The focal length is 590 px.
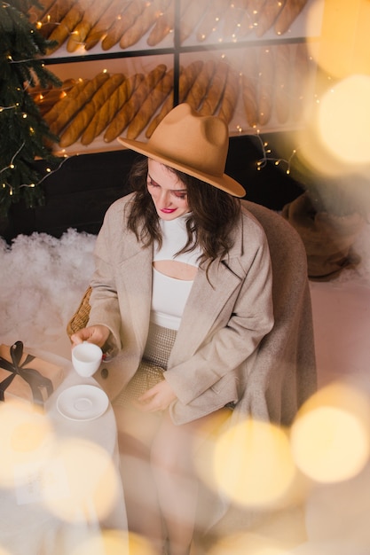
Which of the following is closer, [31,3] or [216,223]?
[216,223]

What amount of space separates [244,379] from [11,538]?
0.76 meters

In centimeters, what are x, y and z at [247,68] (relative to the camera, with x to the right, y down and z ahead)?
(31, -103, 291)

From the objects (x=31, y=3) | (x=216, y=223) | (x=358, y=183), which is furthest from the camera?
(x=358, y=183)

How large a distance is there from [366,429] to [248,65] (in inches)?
70.9

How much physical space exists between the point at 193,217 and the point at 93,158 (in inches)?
57.1

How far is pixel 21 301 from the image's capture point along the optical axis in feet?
8.54

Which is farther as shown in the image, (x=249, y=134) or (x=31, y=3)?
(x=249, y=134)

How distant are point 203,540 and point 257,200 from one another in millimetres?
2029

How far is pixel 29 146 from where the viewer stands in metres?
2.51

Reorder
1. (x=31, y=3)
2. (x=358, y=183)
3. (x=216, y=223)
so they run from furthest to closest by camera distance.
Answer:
(x=358, y=183) → (x=31, y=3) → (x=216, y=223)

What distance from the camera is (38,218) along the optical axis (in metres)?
2.91

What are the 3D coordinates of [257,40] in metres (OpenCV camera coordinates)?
(0.35, -1.13, 2.83)

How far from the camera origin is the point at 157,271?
1.60 metres

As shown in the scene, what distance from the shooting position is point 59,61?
2.55 metres

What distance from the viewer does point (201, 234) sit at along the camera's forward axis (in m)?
1.50

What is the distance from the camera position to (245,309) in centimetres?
157

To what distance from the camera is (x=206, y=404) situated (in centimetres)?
158

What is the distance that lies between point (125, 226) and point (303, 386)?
0.77 metres

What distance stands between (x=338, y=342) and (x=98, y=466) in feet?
5.12

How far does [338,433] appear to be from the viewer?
211 centimetres

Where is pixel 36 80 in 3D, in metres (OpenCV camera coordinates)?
(-0.65, -0.87, 2.61)

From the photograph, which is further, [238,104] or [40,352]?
[238,104]
